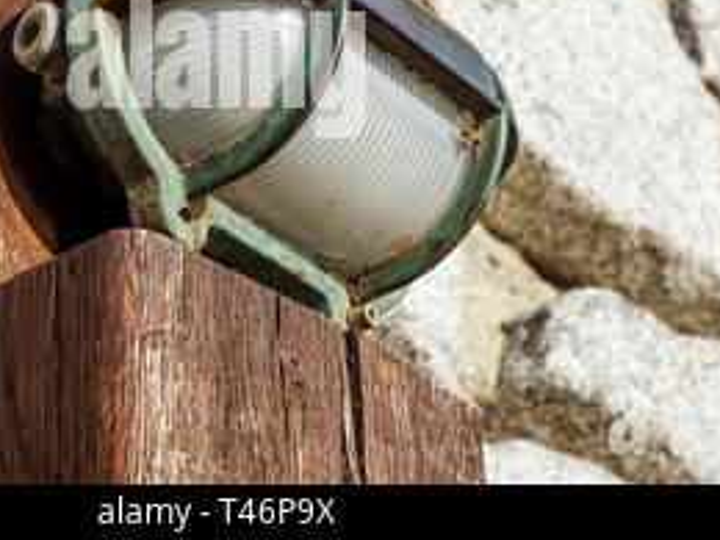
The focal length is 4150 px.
**Please compare the frosted glass lens @ (333, 156) and the spot at (699, 294) and say which is nearer to the camera.**
the frosted glass lens @ (333, 156)

**Please compare the outdoor wall lamp and the spot at (466, 1) and say which is nearer to the camera.**
the outdoor wall lamp

**Please compare the spot at (364, 355) and the spot at (538, 81) and say which is nearer to the camera.**
the spot at (364, 355)

**If you stretched a string from the frosted glass lens @ (333, 156) straight to the outdoor wall lamp @ (275, 101), how long would it be? Roughly is fine.**
about 6 cm

